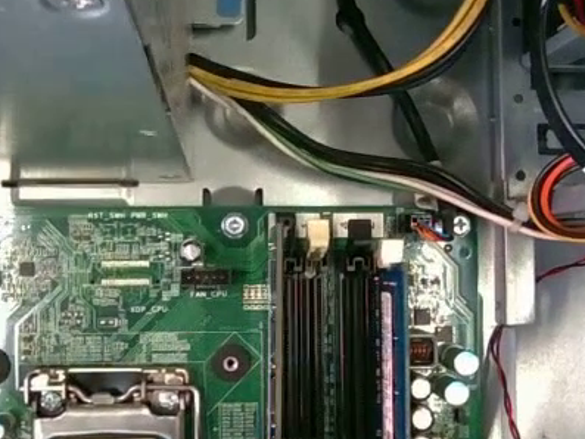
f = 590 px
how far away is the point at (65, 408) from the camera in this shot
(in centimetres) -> roughly 17.0 centimetres
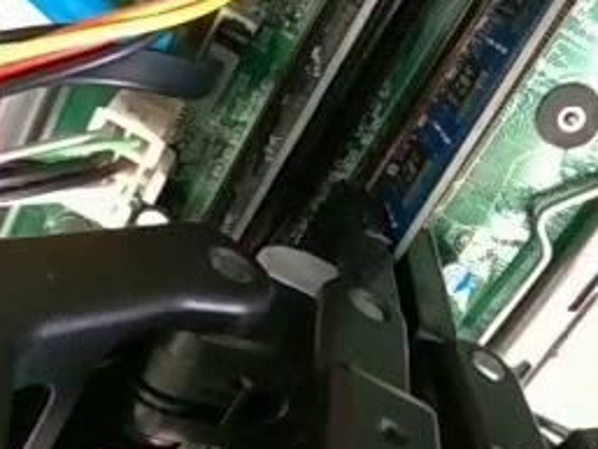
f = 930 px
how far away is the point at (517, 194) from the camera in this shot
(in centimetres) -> roughly 17.2 centimetres
